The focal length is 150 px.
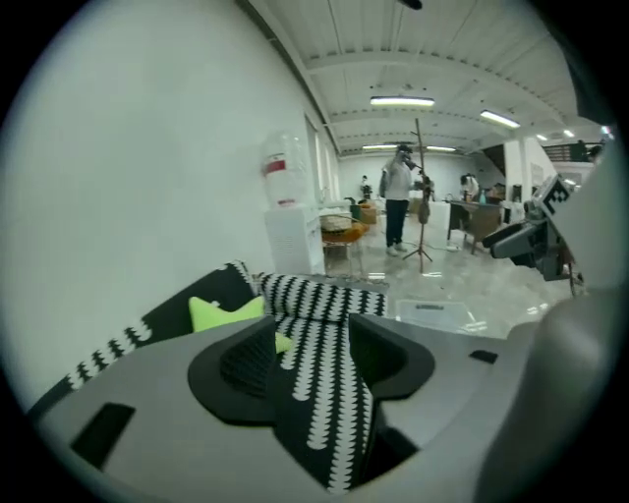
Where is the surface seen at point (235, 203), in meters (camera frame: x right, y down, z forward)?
(-0.429, -0.220, 0.718)

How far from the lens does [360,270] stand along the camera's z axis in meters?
1.757

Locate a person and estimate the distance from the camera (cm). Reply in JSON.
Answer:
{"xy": [399, 195], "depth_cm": 185.9}

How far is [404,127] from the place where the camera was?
3.540 m

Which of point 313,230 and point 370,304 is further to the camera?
point 313,230

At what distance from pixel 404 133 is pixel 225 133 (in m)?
5.791

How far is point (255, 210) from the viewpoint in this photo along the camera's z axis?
87.3cm

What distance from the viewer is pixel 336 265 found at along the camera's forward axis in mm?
1938

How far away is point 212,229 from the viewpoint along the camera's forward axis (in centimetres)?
58.4

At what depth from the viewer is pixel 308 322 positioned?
0.588 metres

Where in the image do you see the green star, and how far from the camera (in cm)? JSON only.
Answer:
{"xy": [225, 312], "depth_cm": 43.3}

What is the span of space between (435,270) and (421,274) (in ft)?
0.787

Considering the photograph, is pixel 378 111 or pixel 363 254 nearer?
pixel 363 254

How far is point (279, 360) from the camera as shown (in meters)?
0.440

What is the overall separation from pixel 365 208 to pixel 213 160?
13.089 feet

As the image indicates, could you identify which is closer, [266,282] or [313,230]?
[266,282]

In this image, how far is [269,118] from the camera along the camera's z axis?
99.8cm

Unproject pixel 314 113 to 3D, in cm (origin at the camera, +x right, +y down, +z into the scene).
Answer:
(-4.0, -289.8, 264.5)

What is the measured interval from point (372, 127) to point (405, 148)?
3.216 m
